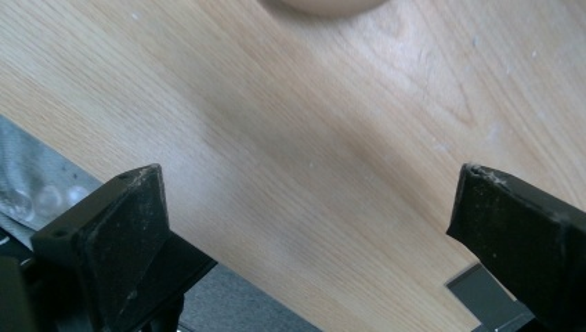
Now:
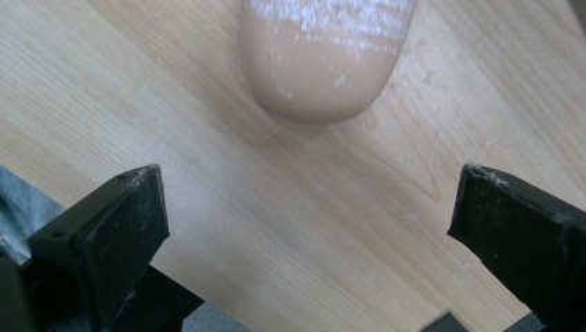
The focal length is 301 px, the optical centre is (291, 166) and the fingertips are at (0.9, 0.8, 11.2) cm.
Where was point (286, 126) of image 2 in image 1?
[294, 31]
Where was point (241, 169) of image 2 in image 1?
[242, 88]
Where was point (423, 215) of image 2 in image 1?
[454, 145]
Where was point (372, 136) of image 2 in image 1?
[395, 42]
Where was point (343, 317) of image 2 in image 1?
[360, 270]
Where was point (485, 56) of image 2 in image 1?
out of view
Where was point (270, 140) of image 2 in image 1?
[275, 50]
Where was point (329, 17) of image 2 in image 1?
out of view
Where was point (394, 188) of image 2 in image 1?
[421, 112]
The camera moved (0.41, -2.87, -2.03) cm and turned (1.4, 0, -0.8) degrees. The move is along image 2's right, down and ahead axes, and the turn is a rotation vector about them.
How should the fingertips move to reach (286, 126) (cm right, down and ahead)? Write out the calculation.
Same point in image 1: (294, 31)
Lens distortion: small
Corrected for the turn = (294, 31) rotated by (-1.4, 0, 0.8) degrees = (296, 40)
Disparity in y = 40 − 126 = -86 px
Pixels from centre = 40 − 166 = -126 px
Depth = (focal length × move down − pixels from centre × move ahead) ÷ disparity = (301 × (-2.87) − (-126) × (-2.03)) ÷ (-86) = (-863.87 − 255.78) ÷ (-86) = -1119.65 ÷ (-86) = 13.0 cm
Right of the camera = (x − centre x) × depth ÷ focal length = (286 − 291) × 13.0 ÷ 301 = -0.2 cm
Down from the camera = (y − centre y) × depth ÷ focal length = (126 − 166) × 13.0 ÷ 301 = -1.7 cm
Offset = (right, down, depth) − fingertips = (-0.2, -1.7, 13.0) − (0.9, 0.8, 11.2) = (-1.1, -2.5, 1.8) cm
Between the fingers? no
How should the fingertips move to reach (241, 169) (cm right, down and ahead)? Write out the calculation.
Same point in image 1: (242, 88)
Lens distortion: small
Corrected for the turn = (242, 88) rotated by (-1.4, 0, 0.8) degrees = (243, 95)
Disparity in y = 95 − 169 = -74 px
Pixels from centre = 95 − 166 = -71 px
Depth = (focal length × move down − pixels from centre × move ahead) ÷ disparity = (301 × (-2.87) − (-71) × (-2.03)) ÷ (-74) = (-863.87 − 144.13) ÷ (-74) = -1008 ÷ (-74) = 13.6 cm
Right of the camera = (x − centre x) × depth ÷ focal length = (241 − 291) × 13.6 ÷ 301 = -2.3 cm
Down from the camera = (y − centre y) × depth ÷ focal length = (169 − 166) × 13.6 ÷ 301 = 0.1 cm
Offset = (right, down, depth) − fingertips = (-2.3, 0.1, 13.6) − (0.9, 0.8, 11.2) = (-3.2, -0.7, 2.4) cm
Between the fingers? no
